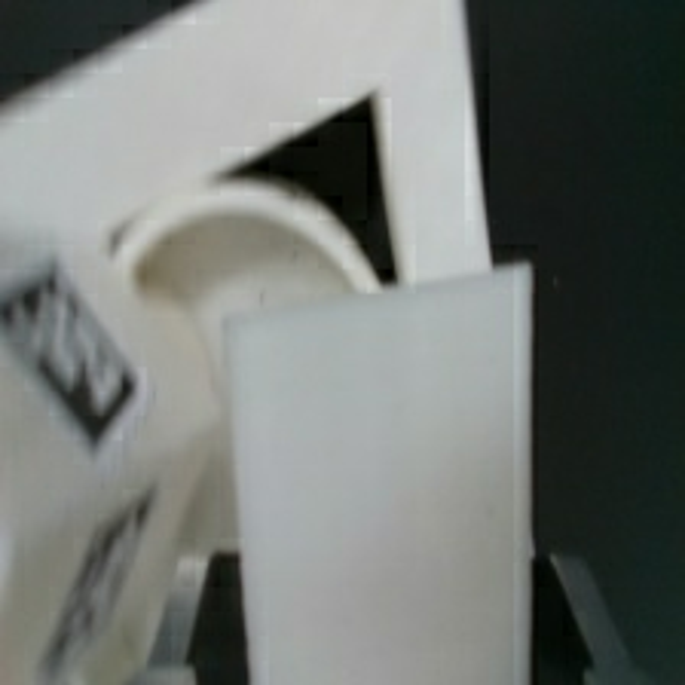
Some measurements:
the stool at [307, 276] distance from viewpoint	14.0 centimeters
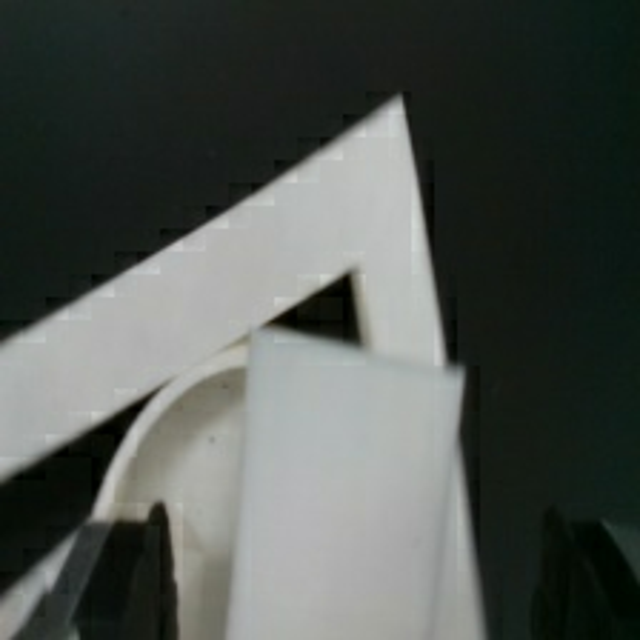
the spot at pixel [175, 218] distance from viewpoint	15.2 centimeters
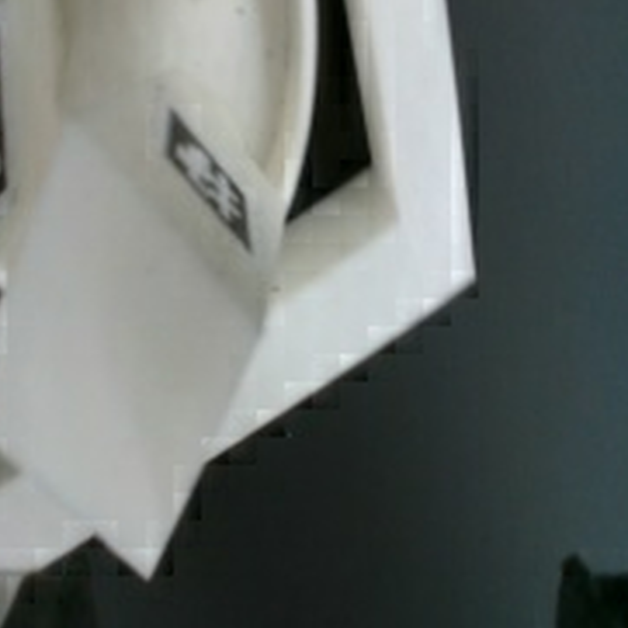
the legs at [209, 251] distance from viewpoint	9.1 centimeters
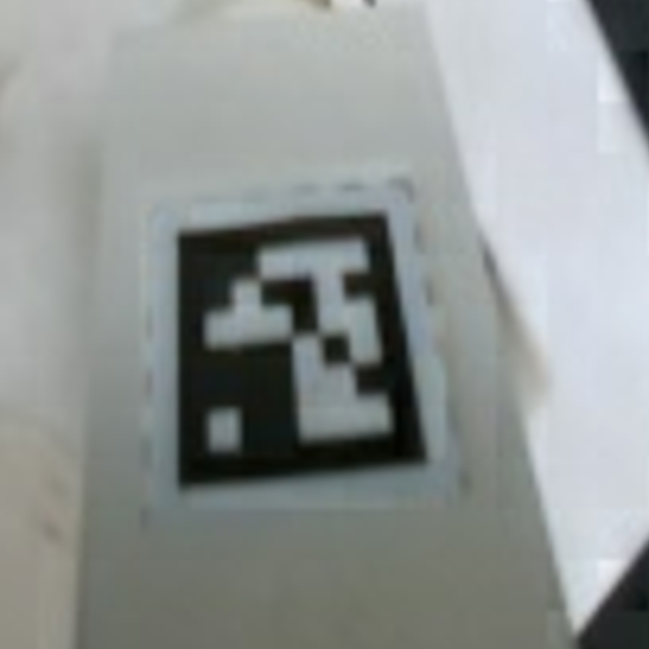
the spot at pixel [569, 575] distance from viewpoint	14.2 centimeters
